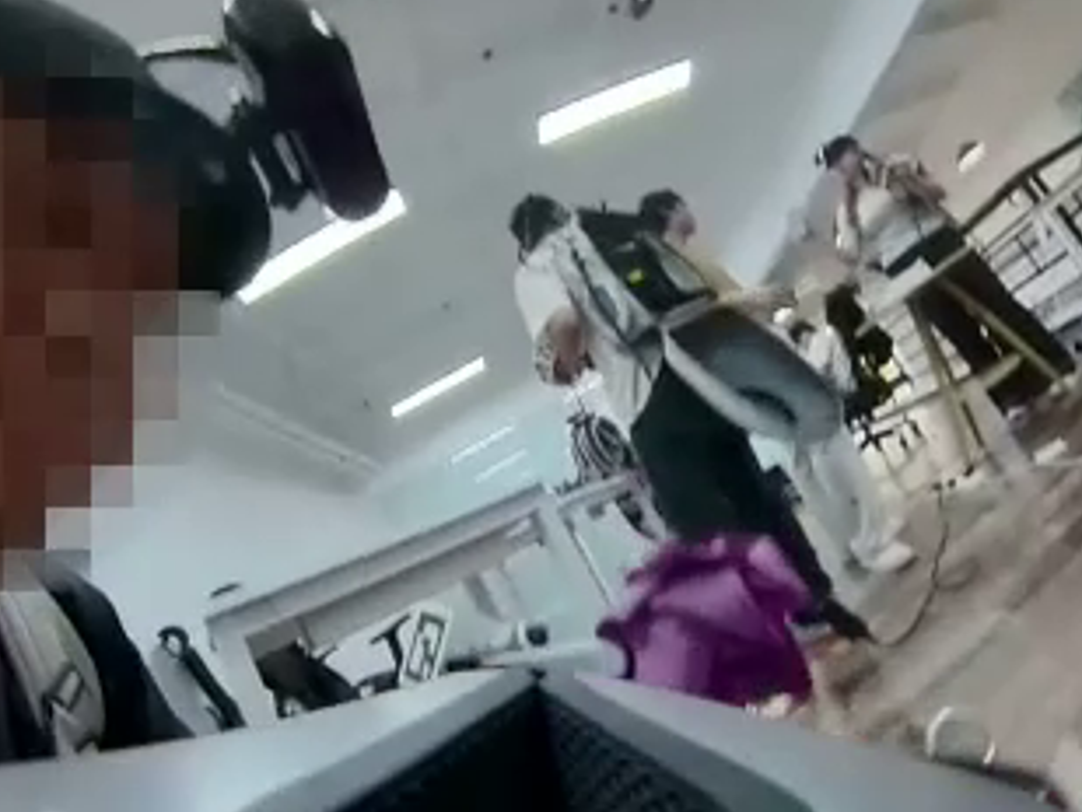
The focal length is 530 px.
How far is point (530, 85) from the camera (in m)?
3.685
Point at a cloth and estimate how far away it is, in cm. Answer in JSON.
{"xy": [716, 614], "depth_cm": 24.6}
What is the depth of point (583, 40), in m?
3.446
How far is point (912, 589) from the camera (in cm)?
120.2
